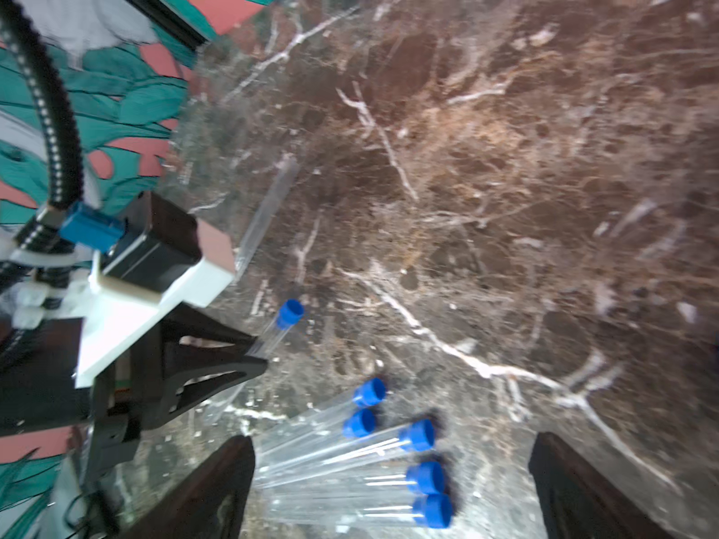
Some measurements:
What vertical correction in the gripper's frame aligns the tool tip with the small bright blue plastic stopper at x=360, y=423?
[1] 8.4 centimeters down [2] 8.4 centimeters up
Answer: 1
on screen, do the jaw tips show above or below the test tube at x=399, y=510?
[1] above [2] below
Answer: 1
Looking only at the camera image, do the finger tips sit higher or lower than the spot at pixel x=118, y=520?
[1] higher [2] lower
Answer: 1
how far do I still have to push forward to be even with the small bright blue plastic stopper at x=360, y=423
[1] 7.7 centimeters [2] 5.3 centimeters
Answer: 1
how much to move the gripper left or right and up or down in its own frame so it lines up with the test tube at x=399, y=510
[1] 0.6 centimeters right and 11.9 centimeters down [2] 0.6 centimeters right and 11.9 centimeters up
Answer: 1
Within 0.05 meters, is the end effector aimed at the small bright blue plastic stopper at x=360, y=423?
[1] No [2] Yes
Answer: 1
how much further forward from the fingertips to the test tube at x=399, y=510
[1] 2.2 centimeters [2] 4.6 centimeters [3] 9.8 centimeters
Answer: 2
